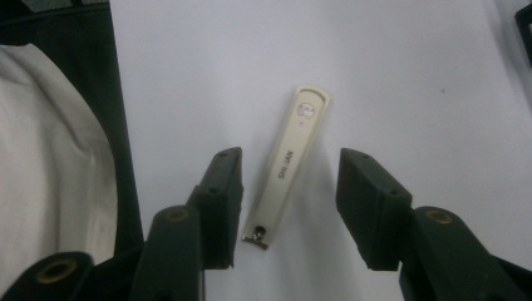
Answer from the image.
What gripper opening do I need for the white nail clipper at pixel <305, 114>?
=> 1.3 cm
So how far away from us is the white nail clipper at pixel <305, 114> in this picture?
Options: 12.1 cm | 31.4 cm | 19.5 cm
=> 12.1 cm
